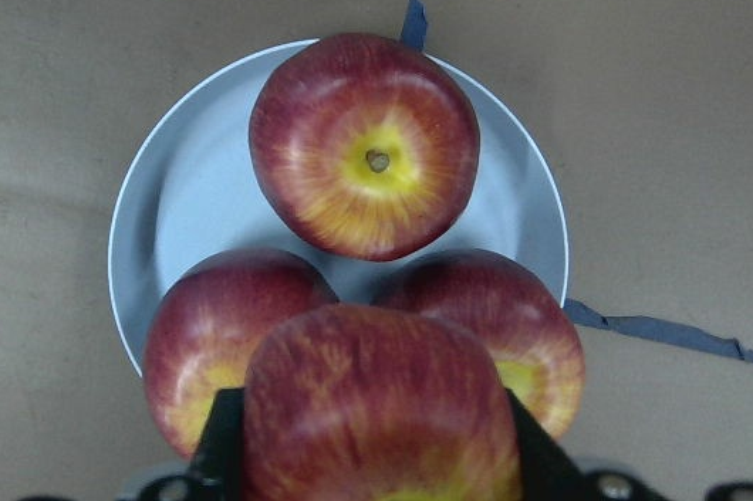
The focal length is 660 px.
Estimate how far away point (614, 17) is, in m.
0.264
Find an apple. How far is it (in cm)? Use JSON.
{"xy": [364, 132], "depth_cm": 20.2}
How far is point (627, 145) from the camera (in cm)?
27.3
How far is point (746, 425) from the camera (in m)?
0.294
